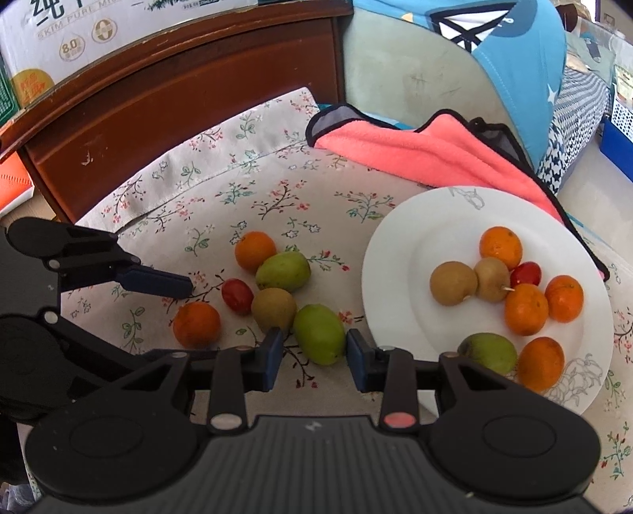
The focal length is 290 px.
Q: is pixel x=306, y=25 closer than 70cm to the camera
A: Yes.
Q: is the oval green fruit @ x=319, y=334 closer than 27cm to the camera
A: Yes.
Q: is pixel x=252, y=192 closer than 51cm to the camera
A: Yes.
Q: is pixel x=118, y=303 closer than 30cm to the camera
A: Yes.
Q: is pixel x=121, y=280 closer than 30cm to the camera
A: Yes.
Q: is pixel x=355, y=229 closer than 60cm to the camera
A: Yes.
